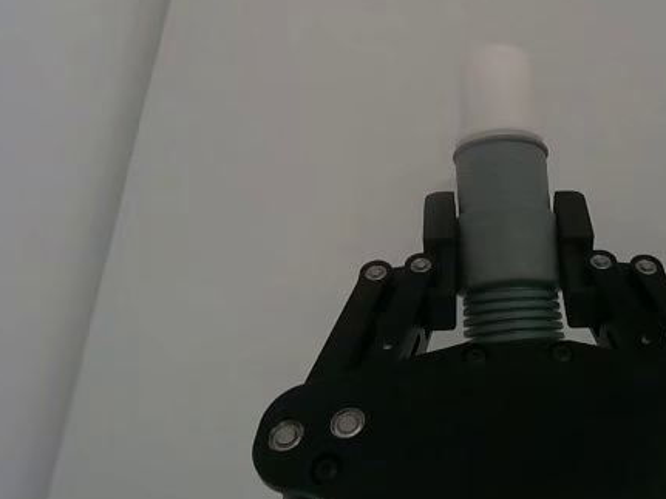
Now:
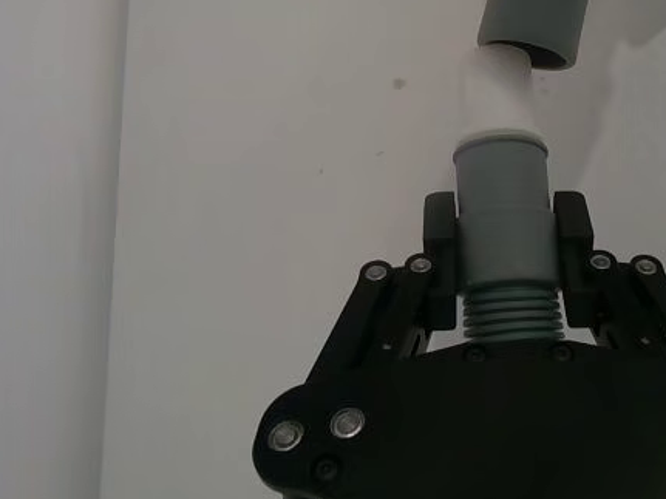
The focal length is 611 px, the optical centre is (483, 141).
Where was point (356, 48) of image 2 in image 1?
out of view
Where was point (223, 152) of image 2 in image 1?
out of view
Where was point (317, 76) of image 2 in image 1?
out of view
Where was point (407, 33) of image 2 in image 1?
out of view
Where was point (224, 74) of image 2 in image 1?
out of view
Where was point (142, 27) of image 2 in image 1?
out of view
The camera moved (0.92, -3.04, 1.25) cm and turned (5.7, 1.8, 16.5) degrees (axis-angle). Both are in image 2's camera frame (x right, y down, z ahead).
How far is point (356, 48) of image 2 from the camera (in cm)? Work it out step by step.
Match in image 1: out of view, so can't triangulate
Depth by eye ~ 25.6 cm
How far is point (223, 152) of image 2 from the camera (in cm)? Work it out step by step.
Match in image 1: out of view, so can't triangulate
Depth by eye ~ 25.4 cm
